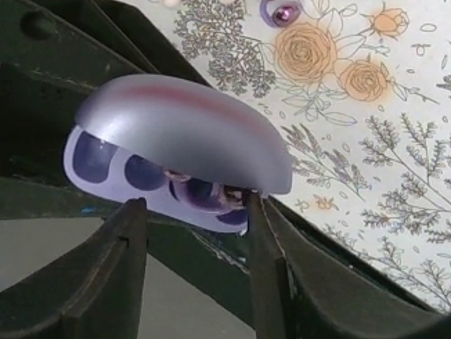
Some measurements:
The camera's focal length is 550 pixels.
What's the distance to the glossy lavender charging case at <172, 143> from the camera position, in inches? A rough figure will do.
5 inches.

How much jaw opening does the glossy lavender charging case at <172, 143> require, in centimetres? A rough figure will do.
6 centimetres.

